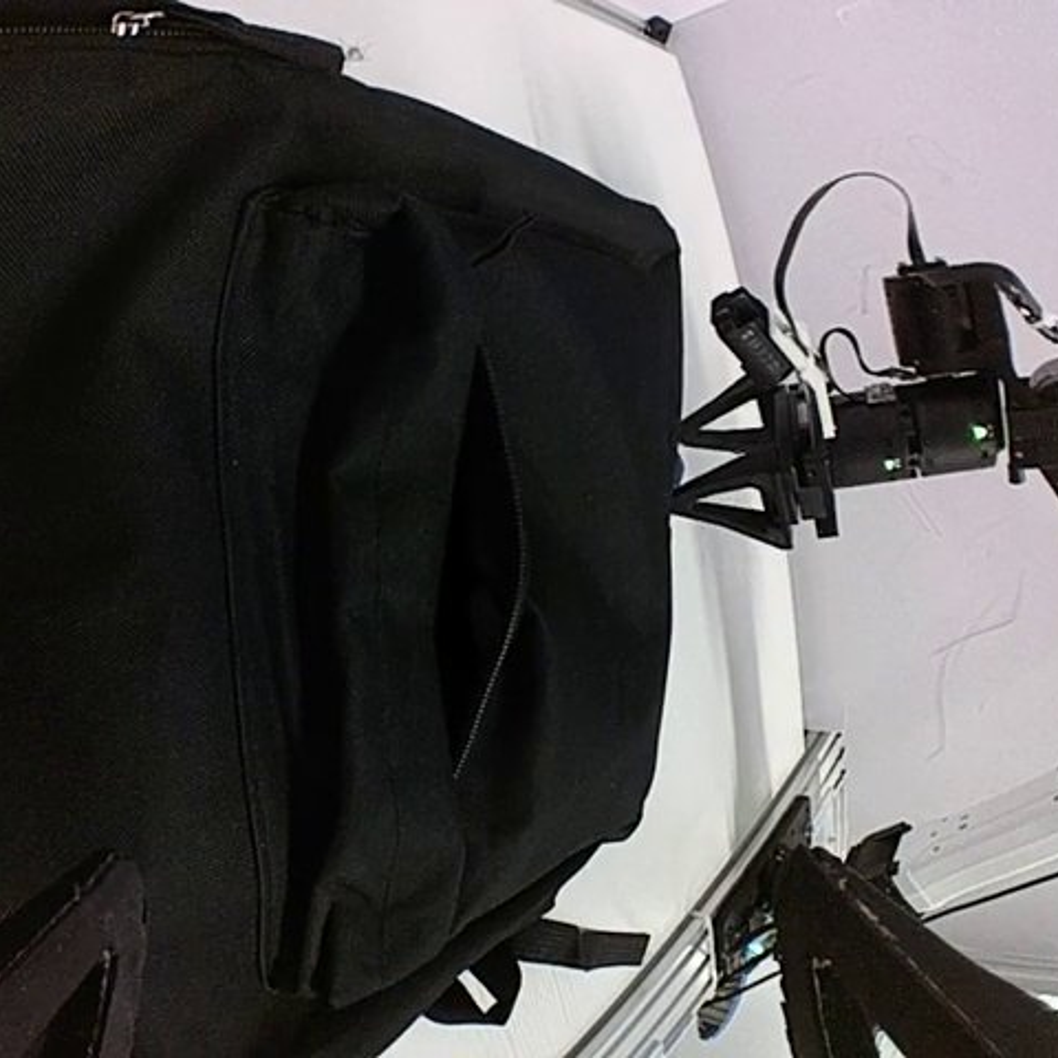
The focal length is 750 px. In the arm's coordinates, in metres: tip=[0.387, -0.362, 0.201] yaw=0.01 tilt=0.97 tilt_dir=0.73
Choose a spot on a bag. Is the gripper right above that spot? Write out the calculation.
Bag: at (230, 395)
Spot straight below the gripper: (169, 778)
Gap right in the image ≈ 0.008 m
Gap up in the image ≈ 0.088 m
Image right, in the arm's axes = (cos(yaw), sin(yaw)) = (cos(0.01), sin(0.01)) = (1.000, 0.010)
Image up, in the arm's axes = (-sin(yaw), cos(yaw)) = (-0.010, 1.000)
Move = gap right · image right + gap up · image up = 0.008 · (1.000, 0.010) + 0.088 · (-0.010, 1.000) = (0.007, 0.088) m
Target = tip + move = (0.387, -0.362) + (0.007, 0.088) = (0.394, -0.274) m
Distance to move = √(0.007² + 0.088²) = 0.088 m
Lined up (within 0.02 m)? 0.088 ≥ 0.02, so no
